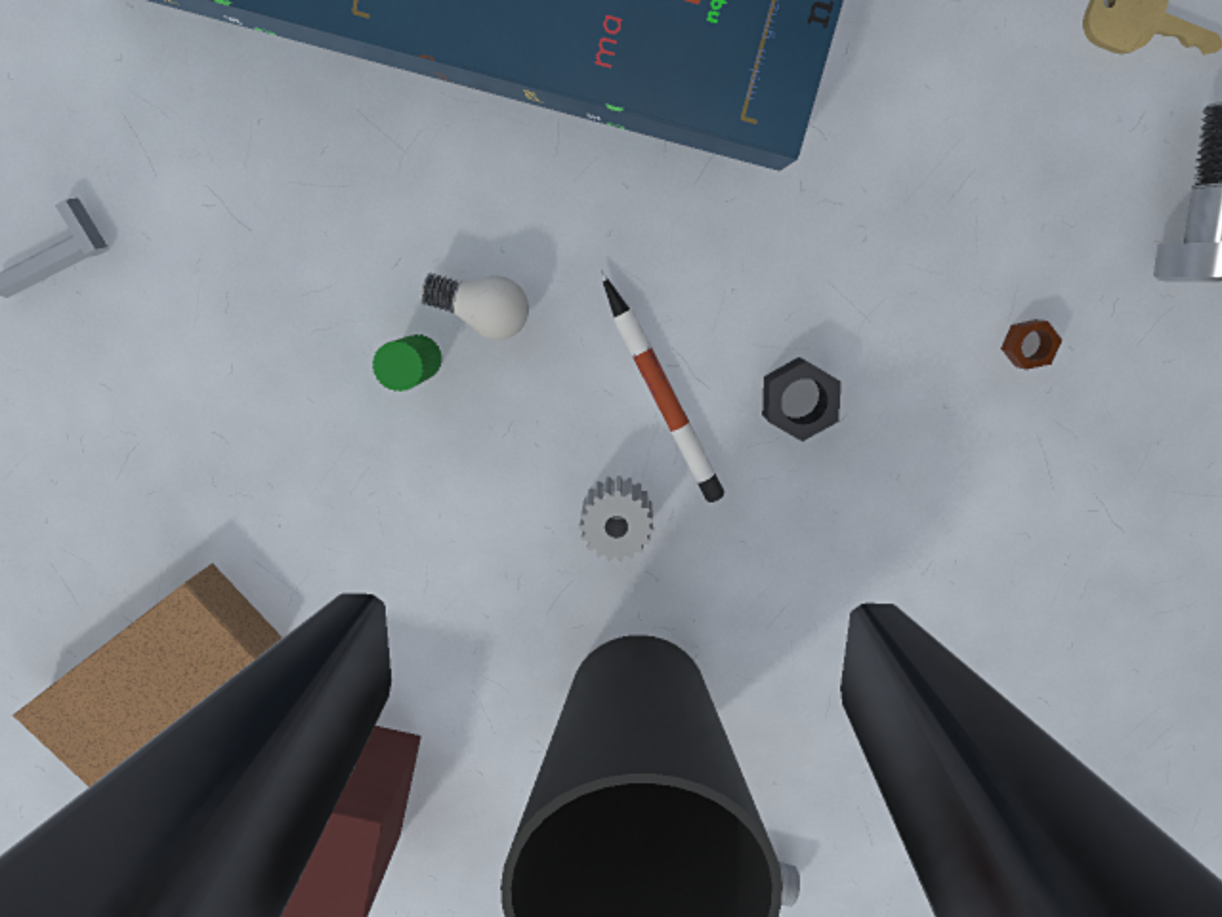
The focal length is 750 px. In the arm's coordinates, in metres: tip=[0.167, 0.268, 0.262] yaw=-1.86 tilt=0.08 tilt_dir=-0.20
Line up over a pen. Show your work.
Pen: pixel (663, 394)
Going straight down, the gripper lands at: (626, 405)
Offset right in the picture: about 0.013 m
Offset up in the picture: about 0.006 m
Picture right, in the arm's axes = (cos(yaw), sin(yaw)) = (cos(-1.86), sin(-1.86)) = (-0.285, -0.958)
Picture up, in the arm's axes = (-sin(yaw), cos(yaw)) = (0.958, -0.285)
Move = offset right * picture right + offset up * picture up = 0.013 * (-0.285, -0.958) + 0.006 * (0.958, -0.285) = (0.002, -0.014) m
Target = tip + move = (0.167, 0.268) + (0.002, -0.014) = (0.169, 0.254) m
Distance to move = sqrt(0.002^2 + (-0.014)^2) = 0.014 m
Lined up already (within 0.02 m)? 0.014 < 0.02, so yes
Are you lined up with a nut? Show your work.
Nut: pixel (820, 411)
Going straight down, the gripper lands at: (626, 405)
Offset right in the picture: about 0.071 m
Offset up in the picture: about 0.001 m
Picture right, in the arm's axes = (cos(yaw), sin(yaw)) = (cos(-1.86), sin(-1.86)) = (-0.285, -0.958)
Picture up, in the arm's axes = (-sin(yaw), cos(yaw)) = (0.958, -0.285)
Move = offset right * picture right + offset up * picture up = 0.071 * (-0.285, -0.958) + 0.001 * (0.958, -0.285) = (-0.019, -0.068) m
Target = tip + move = (0.167, 0.268) + (-0.019, -0.068) = (0.148, 0.200) m
Distance to move = sqrt((-0.019)^2 + (-0.068)^2) = 0.071 m
Lined up (within 0.02 m)? 0.071 >= 0.02, so no
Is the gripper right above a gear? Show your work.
Gear: pixel (617, 532)
Going straight down, the gripper lands at: (626, 405)
Offset right in the picture: about -0.003 m
Offset up in the picture: about -0.046 m
Picture right, in the arm's axes = (cos(yaw), sin(yaw)) = (cos(-1.86), sin(-1.86)) = (-0.285, -0.958)
Picture up, in the arm's axes = (-sin(yaw), cos(yaw)) = (0.958, -0.285)
Move = offset right * picture right + offset up * picture up = -0.003 * (-0.285, -0.958) + (-0.046) * (0.958, -0.285) = (-0.043, 0.016) m
Target = tip + move = (0.167, 0.268) + (-0.043, 0.016) = (0.124, 0.284) m
Distance to move = sqrt((-0.043)^2 + 0.016^2) = 0.046 m
Lined up (within 0.02 m)? 0.046 >= 0.02, so no
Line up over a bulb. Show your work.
Bulb: pixel (480, 302)
Going straight down, the gripper lands at: (626, 405)
Offset right in the picture: about -0.051 m
Offset up in the picture: about 0.038 m
Picture right, in the arm's axes = (cos(yaw), sin(yaw)) = (cos(-1.86), sin(-1.86)) = (-0.285, -0.958)
Picture up, in the arm's axes = (-sin(yaw), cos(yaw)) = (0.958, -0.285)
Move = offset right * picture right + offset up * picture up = -0.051 * (-0.285, -0.958) + 0.038 * (0.958, -0.285) = (0.051, 0.038) m
Target = tip + move = (0.167, 0.268) + (0.051, 0.038) = (0.218, 0.306) m
Distance to move = sqrt(0.051^2 + 0.038^2) = 0.064 m
Lined up already (within 0.02 m)? 0.064 >= 0.02, so no
